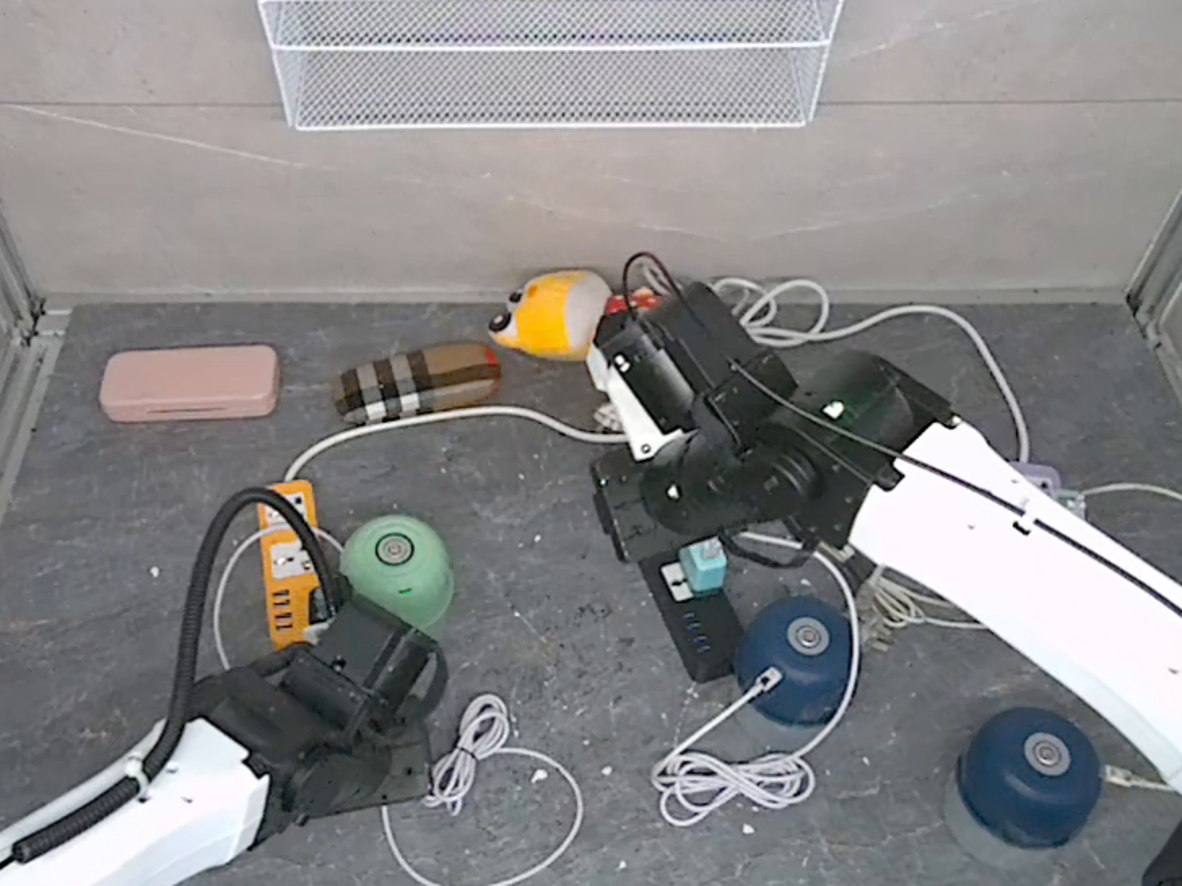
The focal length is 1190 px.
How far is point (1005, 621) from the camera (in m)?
0.51
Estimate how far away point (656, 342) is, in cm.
60.4
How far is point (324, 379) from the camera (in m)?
1.17
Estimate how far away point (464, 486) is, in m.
1.09
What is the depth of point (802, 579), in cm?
102.0
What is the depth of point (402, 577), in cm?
89.5
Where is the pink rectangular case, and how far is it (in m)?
(166, 381), 1.154 m
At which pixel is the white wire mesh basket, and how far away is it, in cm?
(672, 33), 90.2 cm
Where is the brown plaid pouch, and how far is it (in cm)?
(399, 382), 112.2 cm
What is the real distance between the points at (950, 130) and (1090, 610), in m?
0.74
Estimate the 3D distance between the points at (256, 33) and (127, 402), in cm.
41.1
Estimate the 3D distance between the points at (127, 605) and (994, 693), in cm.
72.1
